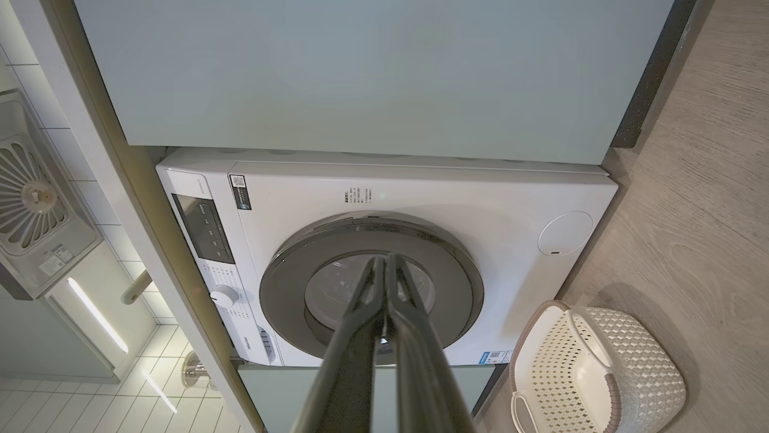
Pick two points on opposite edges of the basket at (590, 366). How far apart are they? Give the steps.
Physical span ≈ 30.6 cm
Edge pixels: (511, 366), (675, 366)
Span in the image = 675 - 511 = 164 px
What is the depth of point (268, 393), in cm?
92.9
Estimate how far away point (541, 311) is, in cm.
57.8
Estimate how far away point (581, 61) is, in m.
0.412
